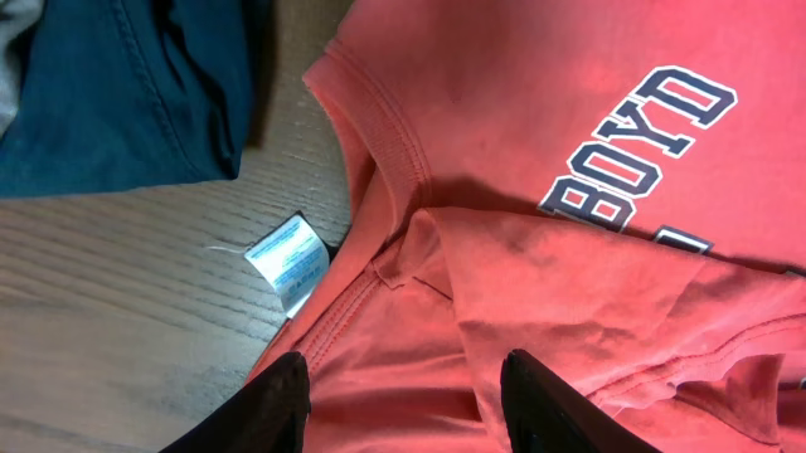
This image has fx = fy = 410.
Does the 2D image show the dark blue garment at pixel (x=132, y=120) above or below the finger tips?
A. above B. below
A. above

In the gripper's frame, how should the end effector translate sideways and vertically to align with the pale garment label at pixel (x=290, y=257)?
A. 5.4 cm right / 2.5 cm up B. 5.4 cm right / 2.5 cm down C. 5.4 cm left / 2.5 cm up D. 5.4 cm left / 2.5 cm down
D. 5.4 cm left / 2.5 cm down

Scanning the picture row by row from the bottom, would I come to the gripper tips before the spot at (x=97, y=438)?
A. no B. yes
A. no

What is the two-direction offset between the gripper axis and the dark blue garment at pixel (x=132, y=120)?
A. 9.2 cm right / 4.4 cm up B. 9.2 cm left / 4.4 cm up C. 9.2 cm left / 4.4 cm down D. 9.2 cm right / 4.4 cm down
B. 9.2 cm left / 4.4 cm up

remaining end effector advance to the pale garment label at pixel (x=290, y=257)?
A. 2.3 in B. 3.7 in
B. 3.7 in

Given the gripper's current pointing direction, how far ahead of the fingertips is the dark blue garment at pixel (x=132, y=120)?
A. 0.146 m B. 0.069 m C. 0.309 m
B. 0.069 m

